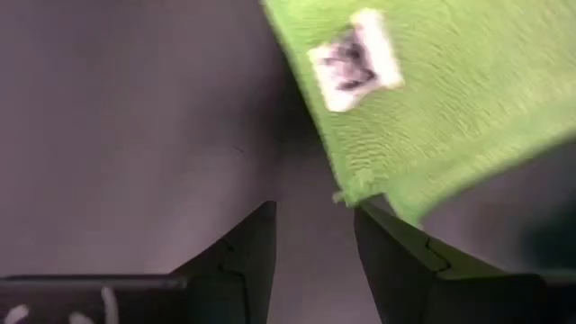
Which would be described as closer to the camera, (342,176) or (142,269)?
(342,176)

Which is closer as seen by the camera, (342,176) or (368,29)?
(368,29)

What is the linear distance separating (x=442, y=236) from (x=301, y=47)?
0.382 feet

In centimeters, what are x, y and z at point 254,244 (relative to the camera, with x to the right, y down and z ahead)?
(-0.9, 1.9, 7.1)

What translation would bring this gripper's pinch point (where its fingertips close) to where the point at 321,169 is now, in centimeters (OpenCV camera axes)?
(0.5, -1.7, 2.7)

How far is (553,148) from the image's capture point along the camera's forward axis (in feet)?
0.421

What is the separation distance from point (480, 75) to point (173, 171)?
0.141 m

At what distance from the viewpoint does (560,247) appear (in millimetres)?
149

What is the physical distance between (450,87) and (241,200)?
0.348 ft

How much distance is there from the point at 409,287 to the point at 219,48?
0.353ft

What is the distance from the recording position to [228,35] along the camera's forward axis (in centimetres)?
11.6

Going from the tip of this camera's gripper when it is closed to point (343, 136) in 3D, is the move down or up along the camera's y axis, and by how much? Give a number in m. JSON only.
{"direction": "up", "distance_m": 0.032}

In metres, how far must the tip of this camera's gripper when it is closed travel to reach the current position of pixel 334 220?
0.041

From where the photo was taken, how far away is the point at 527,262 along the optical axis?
0.153 meters

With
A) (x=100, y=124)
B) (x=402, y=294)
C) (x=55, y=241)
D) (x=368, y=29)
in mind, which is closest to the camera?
(x=402, y=294)

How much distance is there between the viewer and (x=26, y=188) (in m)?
0.147

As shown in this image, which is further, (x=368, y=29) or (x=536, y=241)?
(x=536, y=241)

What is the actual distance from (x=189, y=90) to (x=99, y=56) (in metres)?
0.039

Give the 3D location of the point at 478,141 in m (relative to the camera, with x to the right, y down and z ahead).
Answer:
(0.083, -0.010, 0.128)

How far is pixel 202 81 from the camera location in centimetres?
12.3

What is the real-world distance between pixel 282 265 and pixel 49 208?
12.6 centimetres

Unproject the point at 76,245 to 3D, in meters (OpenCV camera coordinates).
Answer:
(-0.118, 0.045, 0.159)

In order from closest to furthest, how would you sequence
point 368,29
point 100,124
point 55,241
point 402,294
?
point 402,294, point 368,29, point 100,124, point 55,241

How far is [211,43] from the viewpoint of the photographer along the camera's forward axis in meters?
0.117

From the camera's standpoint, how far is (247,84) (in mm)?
123

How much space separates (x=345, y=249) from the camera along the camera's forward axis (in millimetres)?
154

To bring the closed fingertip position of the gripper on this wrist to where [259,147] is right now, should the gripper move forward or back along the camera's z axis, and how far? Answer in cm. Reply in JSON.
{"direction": "forward", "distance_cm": 2.4}
